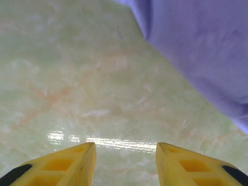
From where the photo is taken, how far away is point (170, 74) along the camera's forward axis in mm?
175

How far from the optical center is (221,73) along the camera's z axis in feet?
0.61

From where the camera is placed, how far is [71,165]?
2.54 inches

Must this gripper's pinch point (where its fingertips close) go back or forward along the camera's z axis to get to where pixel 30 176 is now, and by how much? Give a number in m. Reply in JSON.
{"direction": "back", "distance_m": 0.038}

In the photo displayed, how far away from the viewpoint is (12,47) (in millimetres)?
142

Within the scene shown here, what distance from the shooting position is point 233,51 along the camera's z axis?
0.597ft

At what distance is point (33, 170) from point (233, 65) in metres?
0.22

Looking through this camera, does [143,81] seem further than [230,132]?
No

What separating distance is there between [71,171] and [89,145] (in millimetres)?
24

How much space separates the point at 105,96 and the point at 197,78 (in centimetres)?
11.1

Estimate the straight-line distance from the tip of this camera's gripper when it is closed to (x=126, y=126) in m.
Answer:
0.09

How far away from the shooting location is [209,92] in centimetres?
18.9

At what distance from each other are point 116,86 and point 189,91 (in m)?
0.09

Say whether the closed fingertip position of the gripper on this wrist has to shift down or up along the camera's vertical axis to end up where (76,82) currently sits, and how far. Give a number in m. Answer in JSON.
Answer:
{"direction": "up", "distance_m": 0.041}

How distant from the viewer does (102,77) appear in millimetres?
162

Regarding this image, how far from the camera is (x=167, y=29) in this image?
0.534 feet

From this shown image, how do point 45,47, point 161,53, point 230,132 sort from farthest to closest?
point 230,132
point 161,53
point 45,47

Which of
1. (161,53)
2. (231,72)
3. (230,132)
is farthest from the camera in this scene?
(230,132)

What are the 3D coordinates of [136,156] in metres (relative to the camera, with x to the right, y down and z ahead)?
(0.016, 0.080, 0.191)

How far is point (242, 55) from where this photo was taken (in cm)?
18.5

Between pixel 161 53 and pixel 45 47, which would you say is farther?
pixel 161 53

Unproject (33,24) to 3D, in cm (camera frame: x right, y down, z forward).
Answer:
(-8.4, -6.4, 14.1)

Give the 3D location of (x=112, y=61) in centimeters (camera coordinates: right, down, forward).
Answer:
(-1.2, -3.3, 16.0)

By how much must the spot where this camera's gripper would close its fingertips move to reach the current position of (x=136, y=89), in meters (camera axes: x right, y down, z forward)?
(0.013, -0.033, 0.076)

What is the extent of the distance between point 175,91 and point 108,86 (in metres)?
0.08

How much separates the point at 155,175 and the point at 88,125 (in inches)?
4.55
